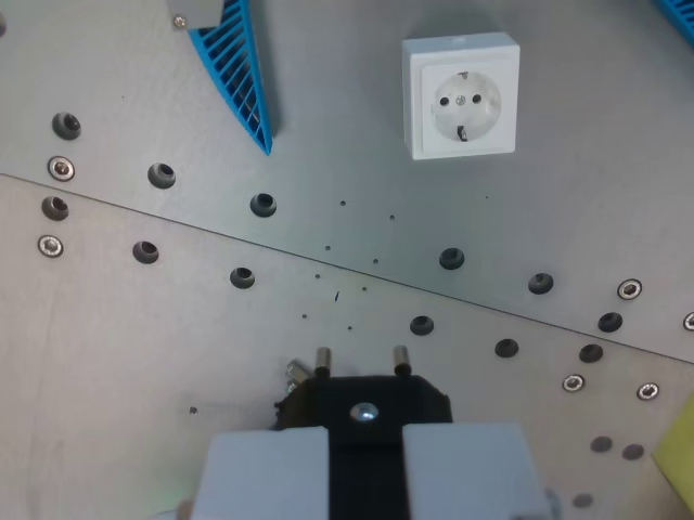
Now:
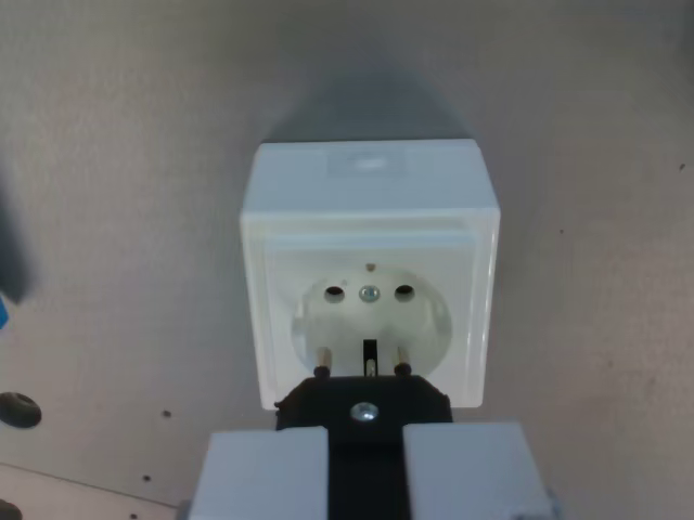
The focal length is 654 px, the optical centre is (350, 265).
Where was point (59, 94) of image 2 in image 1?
[311, 22]
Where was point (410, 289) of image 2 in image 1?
[479, 97]
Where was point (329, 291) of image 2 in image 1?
[441, 102]
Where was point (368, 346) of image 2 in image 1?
[458, 129]
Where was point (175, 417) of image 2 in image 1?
[347, 205]
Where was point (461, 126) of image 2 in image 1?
[497, 26]
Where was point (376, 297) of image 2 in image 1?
[463, 102]
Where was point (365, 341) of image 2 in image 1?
[458, 127]
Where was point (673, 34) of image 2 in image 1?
out of view
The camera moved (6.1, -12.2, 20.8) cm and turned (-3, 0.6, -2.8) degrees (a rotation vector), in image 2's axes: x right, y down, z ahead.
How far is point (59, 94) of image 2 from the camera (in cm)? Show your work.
Match in image 1: (311, 22)
Lens distortion: small
Corrected for the turn = (311, 22) rotated by (3, -0.6, 2.8) degrees = (316, -20)
Parallax in x = 316 - 59 = 257 px
Pixels from centre = 316 - 350 = -34 px
Depth = (focal length * move right - pixels from centre * move ahead) / parallax = (654 * 6.1 - (-34) * 20.8) / 257 = (3989.4 - (-707.2)) / 257 = 4696.6 / 257 = 18.3 cm
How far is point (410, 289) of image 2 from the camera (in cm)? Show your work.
Match in image 1: (479, 97)
Lens distortion: small
Corrected for the turn = (479, 97) rotated by (3, -0.6, 2.8) degrees = (483, 67)
Parallax in y = 67 - 289 = -222 px
Pixels from centre = 67 - 265 = -198 px
Depth = (focal length * move down - pixels from centre * move ahead) / parallax = (654 * (-12.2) - (-198) * 20.8) / (-222) = (-7978.8 - (-4118.4)) / (-222) = -3860.4 / (-222) = 17.4 cm
